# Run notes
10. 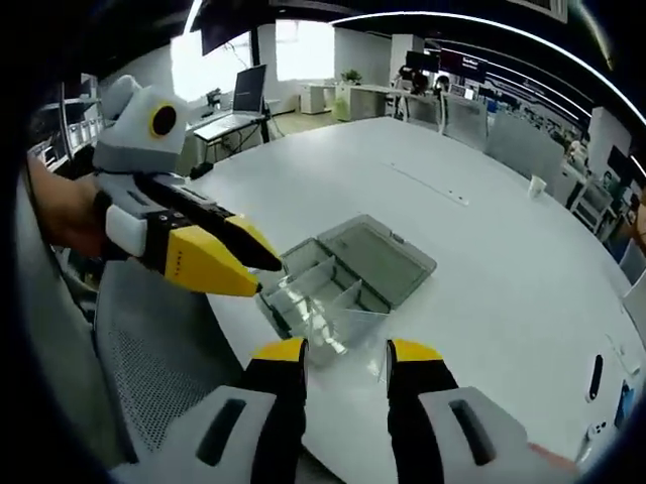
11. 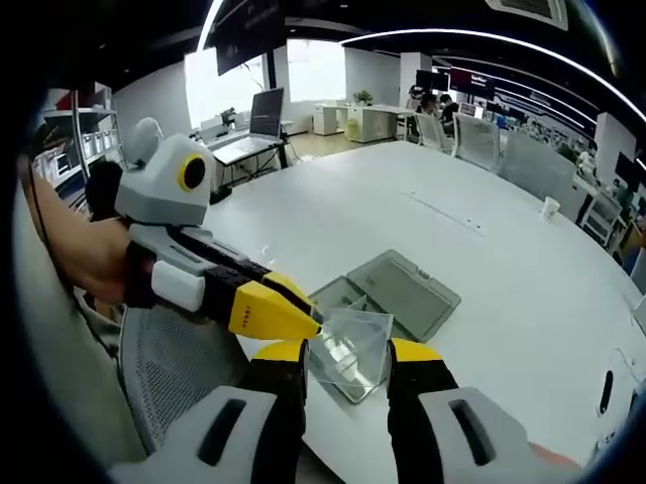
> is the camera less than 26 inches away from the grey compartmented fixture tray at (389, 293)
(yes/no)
yes
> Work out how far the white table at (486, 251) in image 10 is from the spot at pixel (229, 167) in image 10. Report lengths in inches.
31.1 inches
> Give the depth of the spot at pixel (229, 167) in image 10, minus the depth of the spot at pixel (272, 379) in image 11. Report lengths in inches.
22.5 inches
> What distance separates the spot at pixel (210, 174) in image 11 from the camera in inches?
5.5 inches
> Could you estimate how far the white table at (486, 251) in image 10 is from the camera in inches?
14.4 inches
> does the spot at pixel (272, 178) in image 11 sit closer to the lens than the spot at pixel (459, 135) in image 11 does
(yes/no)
yes
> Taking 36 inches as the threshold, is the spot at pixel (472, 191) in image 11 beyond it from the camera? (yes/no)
no
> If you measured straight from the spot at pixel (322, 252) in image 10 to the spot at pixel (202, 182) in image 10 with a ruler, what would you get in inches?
21.2 inches
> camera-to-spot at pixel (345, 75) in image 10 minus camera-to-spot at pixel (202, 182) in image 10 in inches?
104.7 inches
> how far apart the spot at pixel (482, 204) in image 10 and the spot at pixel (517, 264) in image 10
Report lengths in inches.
8.3 inches
